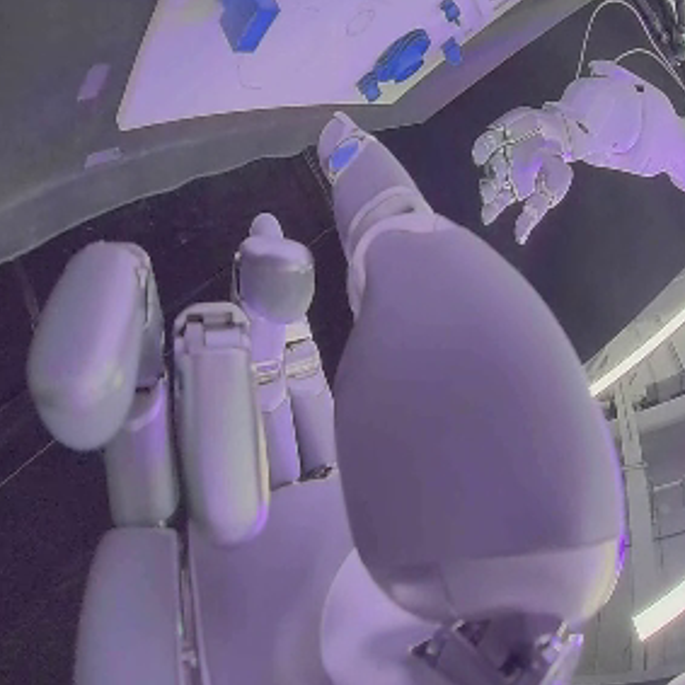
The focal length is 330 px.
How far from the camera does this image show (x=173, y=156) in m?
0.205

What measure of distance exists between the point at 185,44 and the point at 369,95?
21.0 cm

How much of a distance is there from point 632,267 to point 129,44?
1483 millimetres

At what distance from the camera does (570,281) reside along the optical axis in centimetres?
97.3

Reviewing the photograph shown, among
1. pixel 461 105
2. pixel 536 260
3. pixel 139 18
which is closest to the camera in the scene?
pixel 139 18

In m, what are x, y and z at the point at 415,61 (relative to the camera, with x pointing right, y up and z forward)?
(0.068, 0.210, 0.253)

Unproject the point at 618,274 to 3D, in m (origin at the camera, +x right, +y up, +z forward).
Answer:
(1.047, 0.170, 0.956)

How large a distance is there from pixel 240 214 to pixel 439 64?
539 mm

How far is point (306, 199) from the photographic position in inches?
33.89

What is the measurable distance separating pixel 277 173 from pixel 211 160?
569mm

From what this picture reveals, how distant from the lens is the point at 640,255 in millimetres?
917

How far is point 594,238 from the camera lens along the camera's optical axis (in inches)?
35.36

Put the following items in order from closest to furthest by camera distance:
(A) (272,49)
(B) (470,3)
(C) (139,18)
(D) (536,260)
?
1. (C) (139,18)
2. (A) (272,49)
3. (B) (470,3)
4. (D) (536,260)

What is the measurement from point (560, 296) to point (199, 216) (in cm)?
115.1

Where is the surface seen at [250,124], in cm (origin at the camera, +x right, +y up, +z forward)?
(-8.1, 14.7, 24.6)

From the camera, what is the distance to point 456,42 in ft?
0.963

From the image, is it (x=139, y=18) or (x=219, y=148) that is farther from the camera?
(x=219, y=148)

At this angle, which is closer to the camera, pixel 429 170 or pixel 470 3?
pixel 470 3

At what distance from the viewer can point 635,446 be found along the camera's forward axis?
5.892 feet

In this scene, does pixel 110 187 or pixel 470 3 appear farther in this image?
pixel 470 3

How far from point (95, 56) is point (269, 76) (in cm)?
12.0

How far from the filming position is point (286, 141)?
0.334 metres

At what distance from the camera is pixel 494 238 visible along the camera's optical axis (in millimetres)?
889
